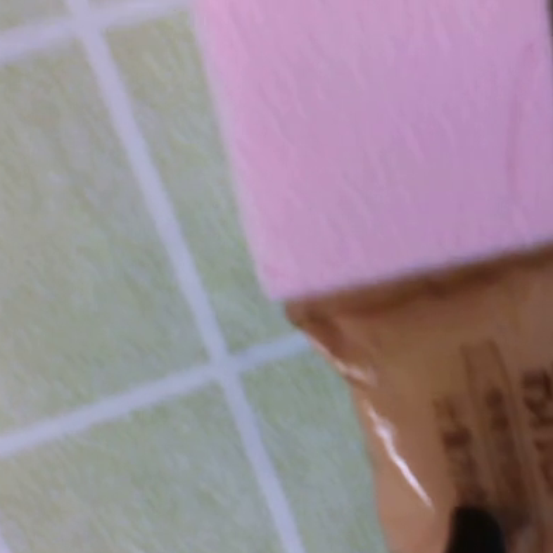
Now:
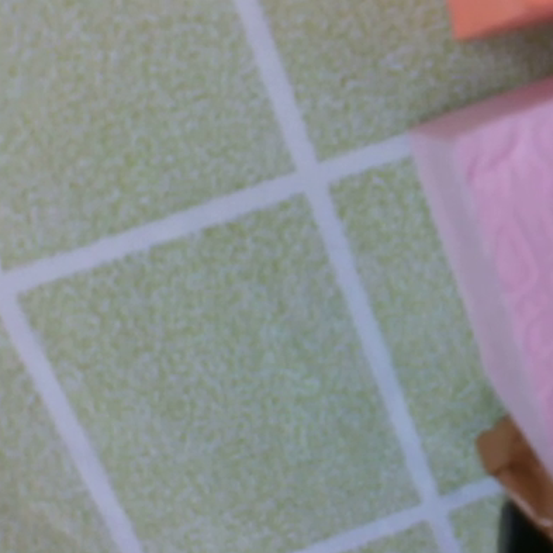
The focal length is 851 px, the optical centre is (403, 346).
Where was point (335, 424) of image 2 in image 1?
[121, 276]
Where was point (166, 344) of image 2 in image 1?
out of view
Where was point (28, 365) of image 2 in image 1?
out of view
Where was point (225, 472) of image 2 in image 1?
[10, 321]
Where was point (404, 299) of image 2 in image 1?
[185, 151]
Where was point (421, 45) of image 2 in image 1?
out of view
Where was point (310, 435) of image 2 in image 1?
[96, 287]
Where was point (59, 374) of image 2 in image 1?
out of view
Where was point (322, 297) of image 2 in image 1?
[102, 145]
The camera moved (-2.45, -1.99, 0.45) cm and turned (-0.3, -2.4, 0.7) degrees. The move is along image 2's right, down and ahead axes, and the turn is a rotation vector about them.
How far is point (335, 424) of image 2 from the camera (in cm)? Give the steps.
Same point in image 1: (121, 276)
Lens distortion: small
With the camera's turn undone = (121, 276) rotated by (0.3, 2.4, -0.7) degrees = (159, 276)
Disparity in x = 159 - 335 = -176 px
Pixels from centre = 159 - 403 = -244 px
Depth = (focal length * move right - pixels from centre * move ahead) / disparity = (851 * (-2.45) - (-244) * 0.45) / (-176) = (-2084.95 - (-109.8)) / (-176) = -1975.15 / (-176) = 11.2 cm
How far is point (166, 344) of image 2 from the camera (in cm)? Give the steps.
Same point in image 1: out of view, so can't triangulate
Estimated depth: about 10.7 cm
